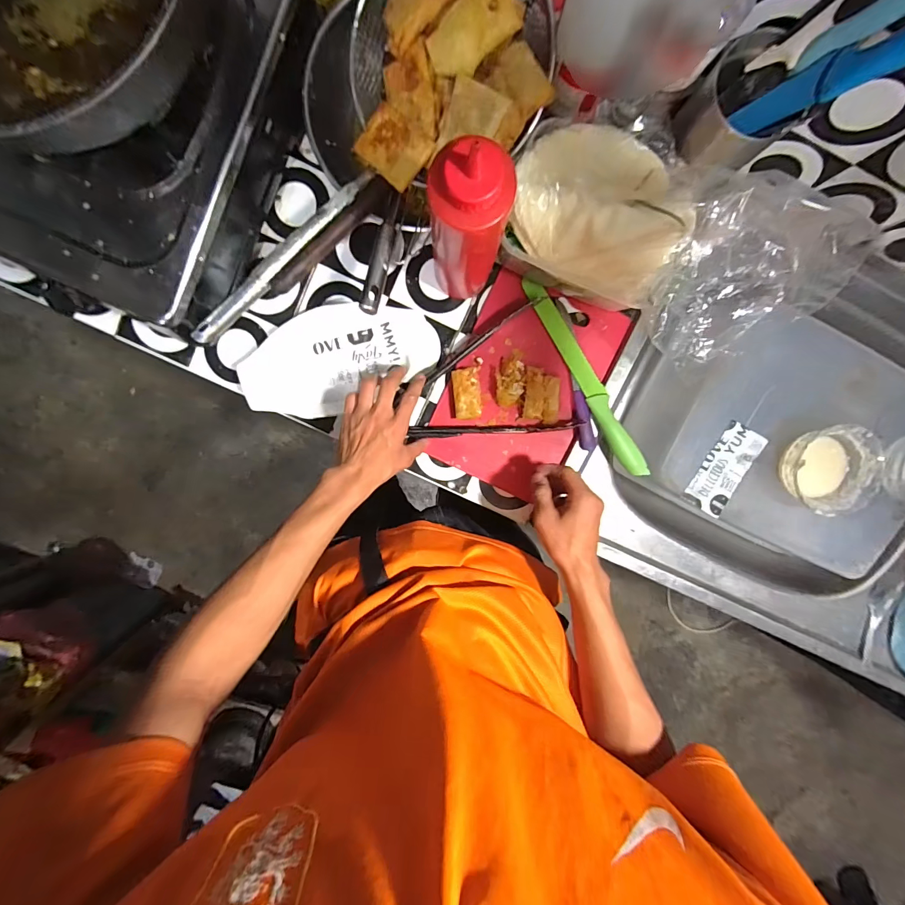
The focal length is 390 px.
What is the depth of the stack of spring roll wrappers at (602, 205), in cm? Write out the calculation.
Opposite edges: (517, 161), (669, 259)
Physical span ≈ 18.7 cm
Apparent span = √((669 - 517)² + (259 - 161)²) = 181 px
Distance from the camera = focal length × physical span / apparent span = 390 × 18.7 / 181 = 40.3 cm
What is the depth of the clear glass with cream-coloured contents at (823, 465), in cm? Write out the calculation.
Opposite edges: (778, 468), (882, 468)
Physical span ≈ 12.7 cm
Apparent span = 882 - 778 = 104 px
Distance from the camera = focal length × physical span / apparent span = 390 × 12.7 / 104 = 47.6 cm
